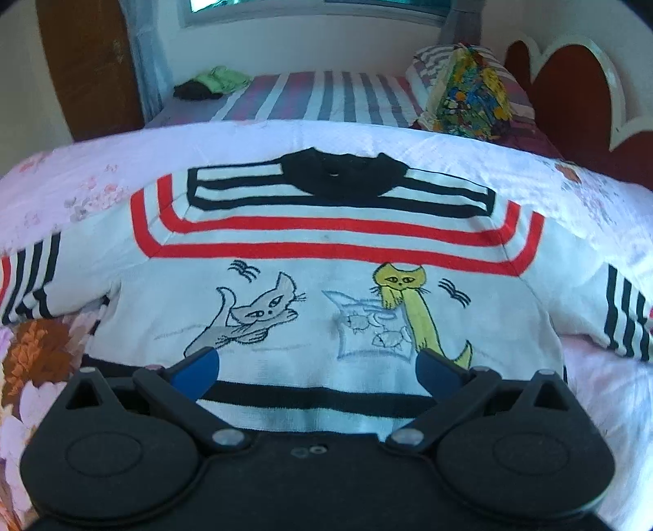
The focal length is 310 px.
Query: In terms of distance from the camera, by what margin does the spot at (300, 135) exceed the spot at (161, 182)? A rough figure will do.
Result: 9 centimeters
Query: Is the spot at (145, 375) more remote from the camera than the spot at (389, 401)? Reply YES or NO.
Result: NO
Query: distance camera the spot at (128, 322)
A rough figure will do.
Result: 22 centimeters
Query: How far back from the lens is the spot at (247, 291)? A rough figure will do.
Result: 25 centimeters
Query: How far does the spot at (247, 287) lie from the point of view of this shot? A rough figure will do.
Result: 25 centimeters
Query: How much distance lies between the spot at (247, 287) and the spot at (300, 135), point to point? A rough figure will do.
Result: 29 centimeters
Query: Could you tell me how far apart the spot at (128, 322) and the spot at (389, 401) really are? A rough figure will do.
Result: 22 centimeters
Query: Can you measure the spot at (247, 291) to the spot at (145, 375)? A rough figure will do.
Result: 17 centimeters
